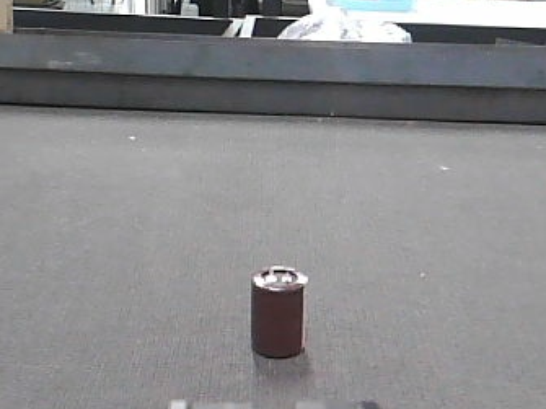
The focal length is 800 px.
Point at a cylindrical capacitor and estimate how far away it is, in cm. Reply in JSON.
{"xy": [277, 312], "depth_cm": 42.7}
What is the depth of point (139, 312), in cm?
47.6
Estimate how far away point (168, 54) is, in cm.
87.2
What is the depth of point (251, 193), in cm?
67.1
